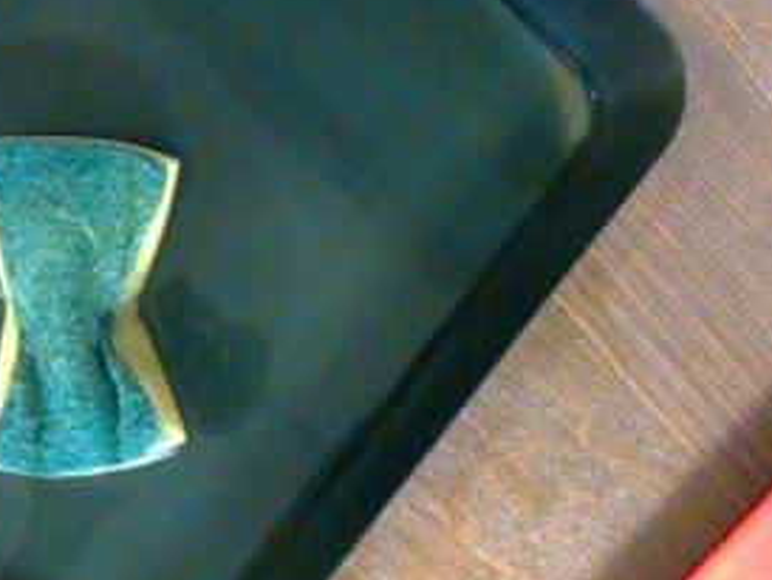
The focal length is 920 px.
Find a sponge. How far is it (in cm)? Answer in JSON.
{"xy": [80, 304], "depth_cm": 25.1}
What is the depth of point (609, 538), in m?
0.317
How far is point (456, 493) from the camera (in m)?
0.304
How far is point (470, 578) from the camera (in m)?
0.309
